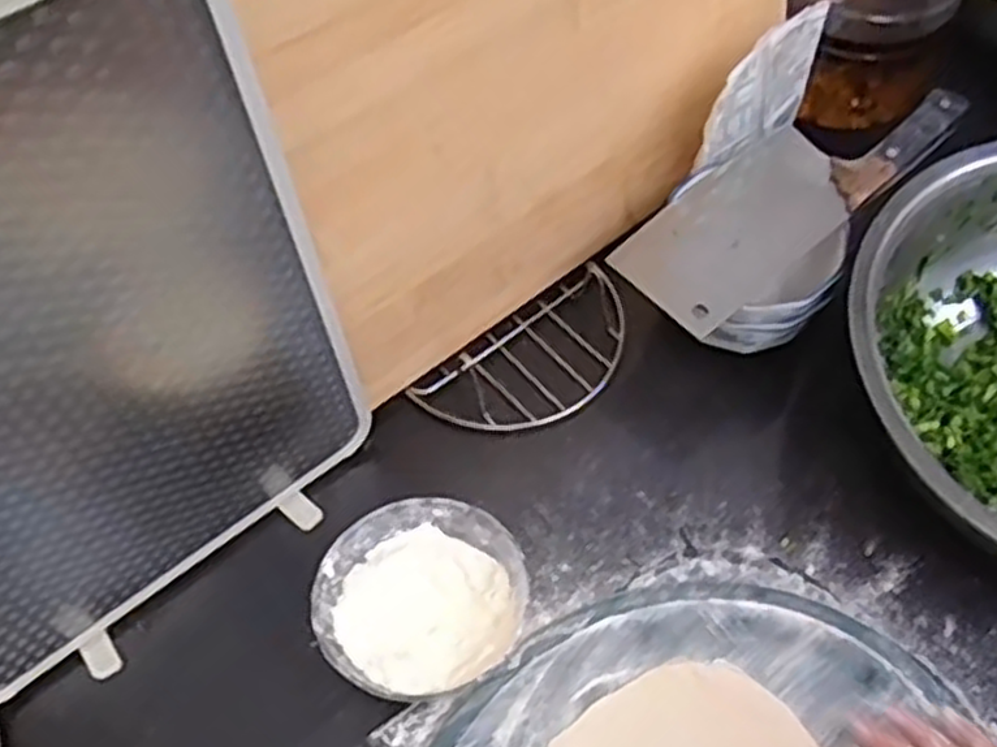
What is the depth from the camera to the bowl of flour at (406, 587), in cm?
54.8
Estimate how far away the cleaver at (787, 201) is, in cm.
63.1
